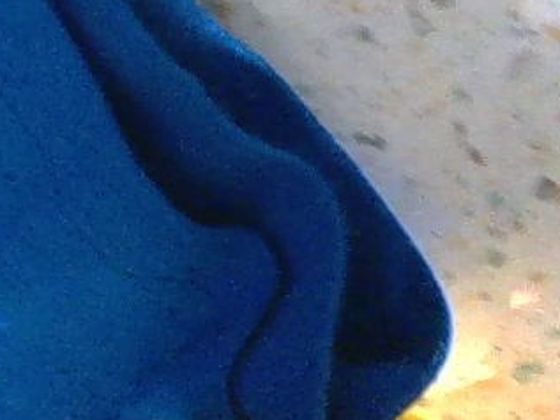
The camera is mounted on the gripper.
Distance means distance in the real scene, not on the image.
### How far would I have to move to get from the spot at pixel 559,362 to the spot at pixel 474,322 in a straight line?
Roughly 1.3 centimeters

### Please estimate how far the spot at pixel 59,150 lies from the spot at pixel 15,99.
Roughly 0.8 centimeters

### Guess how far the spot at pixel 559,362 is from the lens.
Roughly 8.8 centimeters

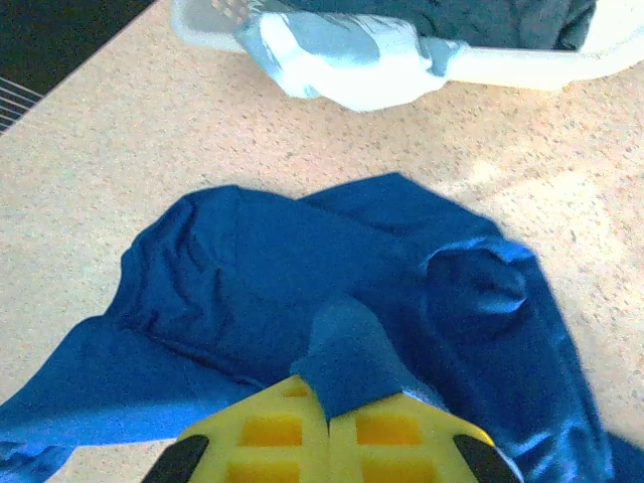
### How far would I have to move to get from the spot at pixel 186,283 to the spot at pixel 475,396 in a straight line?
Roughly 27.1 centimeters

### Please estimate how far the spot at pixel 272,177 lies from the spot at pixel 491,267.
Roughly 22.5 centimeters

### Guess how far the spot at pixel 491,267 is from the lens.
Roughly 27.5 centimeters

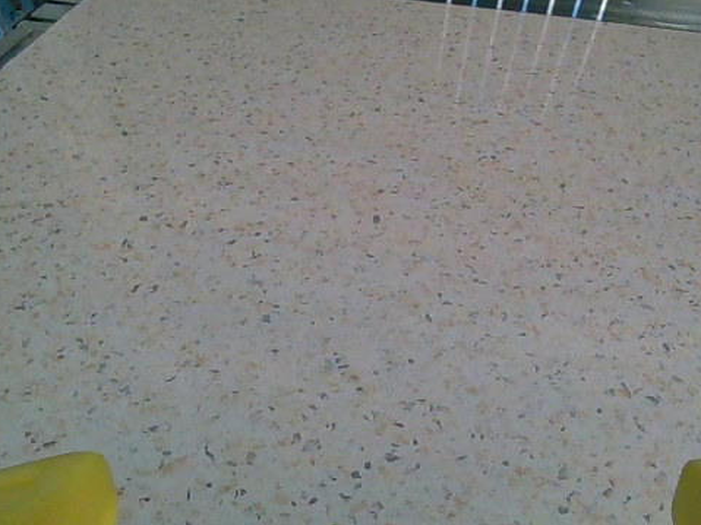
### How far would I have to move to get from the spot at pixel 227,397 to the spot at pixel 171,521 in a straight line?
Roughly 4.1 centimeters

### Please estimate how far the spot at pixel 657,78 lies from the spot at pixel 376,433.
Roughly 30.5 centimeters

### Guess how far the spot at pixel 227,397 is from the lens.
Roughly 18.8 centimeters

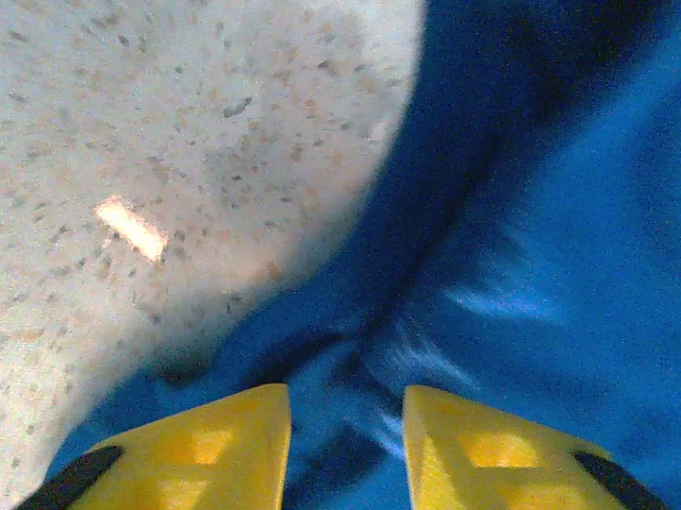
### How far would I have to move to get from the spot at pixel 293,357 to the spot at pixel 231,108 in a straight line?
Roughly 6.9 centimeters

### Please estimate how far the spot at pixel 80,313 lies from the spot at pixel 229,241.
Roughly 5.1 centimeters

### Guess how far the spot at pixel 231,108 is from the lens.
Roughly 10.1 centimeters

